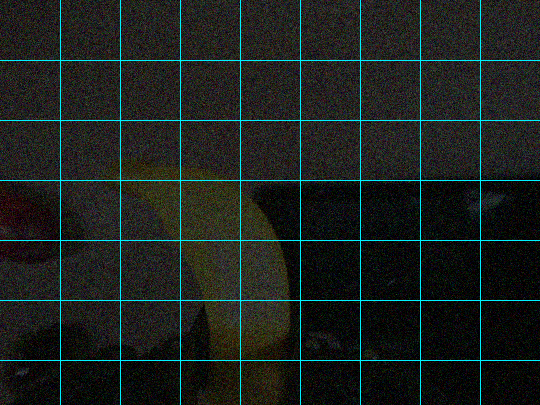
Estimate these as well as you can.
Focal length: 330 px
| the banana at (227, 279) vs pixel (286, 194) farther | Pixel (286, 194) |
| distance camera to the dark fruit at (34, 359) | 0.322 m |
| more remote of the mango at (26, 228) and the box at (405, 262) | The box |
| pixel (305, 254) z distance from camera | 0.377 m |
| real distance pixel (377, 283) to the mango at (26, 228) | 0.376 m |
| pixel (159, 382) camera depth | 0.089 m |
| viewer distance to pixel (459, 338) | 0.389 m |
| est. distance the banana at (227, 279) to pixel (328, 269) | 0.270 m |
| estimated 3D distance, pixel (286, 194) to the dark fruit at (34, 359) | 0.304 m |
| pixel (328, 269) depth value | 0.380 m |
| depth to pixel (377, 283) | 0.383 m |
